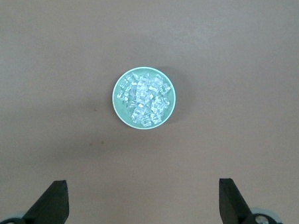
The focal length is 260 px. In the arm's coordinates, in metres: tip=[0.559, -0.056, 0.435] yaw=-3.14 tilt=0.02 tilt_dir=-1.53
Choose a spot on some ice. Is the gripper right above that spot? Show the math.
Ice: at (144, 96)
Where the gripper would land: (154, 100)
Error right in the image ~ -0.020 m
Error up in the image ~ 0.009 m
Image right, in the arm's axes = (cos(yaw), sin(yaw)) = (cos(-3.14), sin(-3.14)) = (-1.000, -0.002)
Image up, in the arm's axes = (-sin(yaw), cos(yaw)) = (0.002, -1.000)
Move = error right * image right + error up * image up = -0.020 * (-1.000, -0.002) + 0.009 * (0.002, -1.000) = (0.020, -0.009) m
Target = tip + move = (0.559, -0.056) + (0.020, -0.009) = (0.579, -0.065) m
Distance to move = sqrt(0.020**2 + (-0.009)**2) = 0.022 m
Lined up (within 0.02 m)? 0.022 >= 0.02, so no
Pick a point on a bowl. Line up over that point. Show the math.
Bowl: at (116, 107)
Where the gripper would land: (154, 100)
Error right in the image ~ -0.080 m
Error up in the image ~ -0.014 m
Image right, in the arm's axes = (cos(yaw), sin(yaw)) = (cos(-3.14), sin(-3.14)) = (-1.000, -0.002)
Image up, in the arm's axes = (-sin(yaw), cos(yaw)) = (0.002, -1.000)
Move = error right * image right + error up * image up = -0.080 * (-1.000, -0.002) + (-0.014) * (0.002, -1.000) = (0.080, 0.014) m
Target = tip + move = (0.559, -0.056) + (0.080, 0.014) = (0.639, -0.042) m
Distance to move = sqrt(0.080**2 + 0.014**2) = 0.081 m
Lined up already (within 0.02 m)? 0.081 >= 0.02, so no
